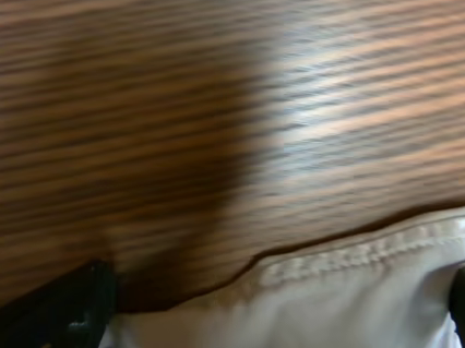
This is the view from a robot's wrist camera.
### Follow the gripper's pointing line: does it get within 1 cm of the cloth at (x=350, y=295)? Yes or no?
No.

